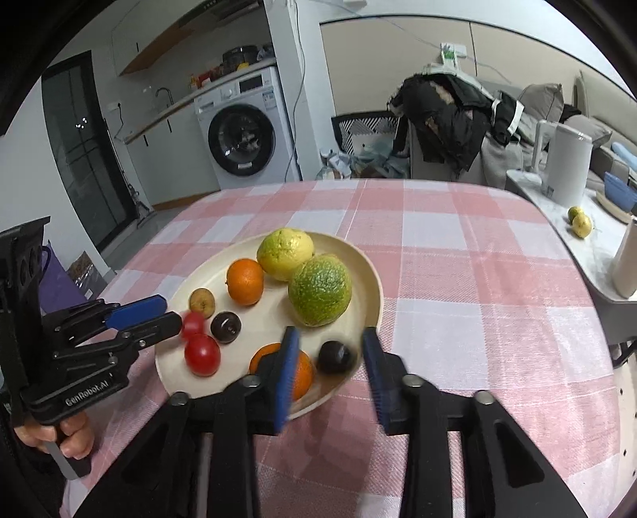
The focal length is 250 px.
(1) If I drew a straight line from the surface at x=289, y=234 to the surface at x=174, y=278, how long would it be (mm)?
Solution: 191
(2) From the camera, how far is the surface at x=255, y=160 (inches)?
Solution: 50.8
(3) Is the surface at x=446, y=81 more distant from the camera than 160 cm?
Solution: No
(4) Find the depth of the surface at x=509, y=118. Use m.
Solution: 0.693
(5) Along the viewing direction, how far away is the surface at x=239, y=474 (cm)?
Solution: 4.0
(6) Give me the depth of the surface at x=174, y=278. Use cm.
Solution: 27.9
